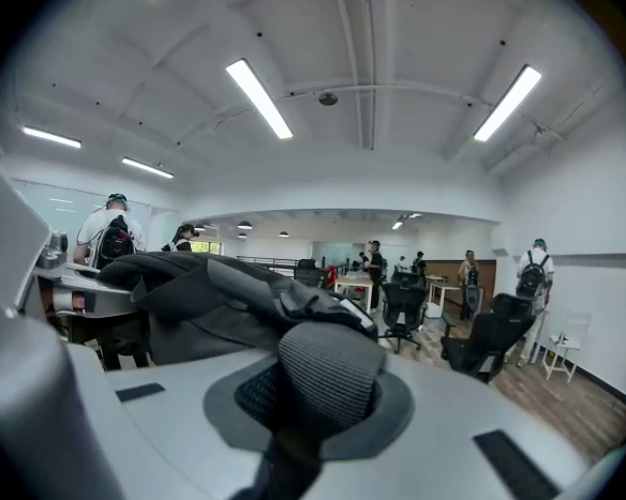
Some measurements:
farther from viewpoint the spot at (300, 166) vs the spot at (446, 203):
the spot at (300, 166)
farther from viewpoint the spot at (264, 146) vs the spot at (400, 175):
the spot at (264, 146)
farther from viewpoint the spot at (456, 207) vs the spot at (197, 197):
the spot at (197, 197)
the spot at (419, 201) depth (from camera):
258 cm
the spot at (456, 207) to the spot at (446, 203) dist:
20 cm
